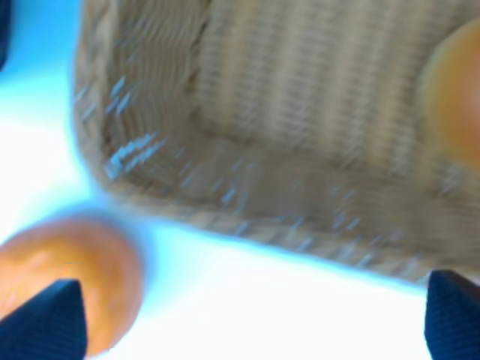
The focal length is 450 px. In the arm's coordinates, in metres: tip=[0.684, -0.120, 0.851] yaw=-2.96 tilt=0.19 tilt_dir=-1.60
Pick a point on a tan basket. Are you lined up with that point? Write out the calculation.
Tan basket: pixel (300, 135)
Spot straight below the gripper: (244, 231)
Offset right in the image: about 0.031 m
Offset up in the image: about 0.032 m
Image right, in the arm's axes = (cos(yaw), sin(yaw)) = (cos(-2.96), sin(-2.96)) = (-0.984, -0.181)
Image up, in the arm's axes = (-sin(yaw), cos(yaw)) = (0.181, -0.984)
Move = offset right * image right + offset up * image up = 0.031 * (-0.984, -0.181) + 0.032 * (0.181, -0.984) = (-0.025, -0.037) m
New position = tip + move = (0.684, -0.120) + (-0.025, -0.037) = (0.659, -0.157) m
Length of the move = sqrt((-0.025)^2 + (-0.037)^2) = 0.045 m
Lined up (within 0.02 m)? 0.045 >= 0.02, so no
